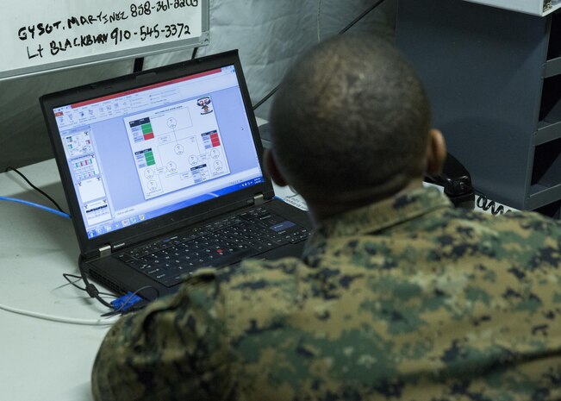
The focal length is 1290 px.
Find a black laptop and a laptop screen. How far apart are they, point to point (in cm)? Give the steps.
Black laptop: at (167, 175), depth ≈ 218.5 cm
Laptop screen: at (158, 148), depth ≈ 217.9 cm
Difference across the image ≈ 4.7 cm
Depth difference = 218.5 - 217.9 = 0.6 cm
Straight-line distance = √(difference across the image² + depth difference²) = √(4.7² + 0.6²) = 4.7 cm
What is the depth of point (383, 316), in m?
1.516
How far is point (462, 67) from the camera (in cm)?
256.2
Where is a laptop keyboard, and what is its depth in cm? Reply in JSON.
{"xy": [213, 246], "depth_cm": 212.3}
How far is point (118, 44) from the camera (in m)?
2.324
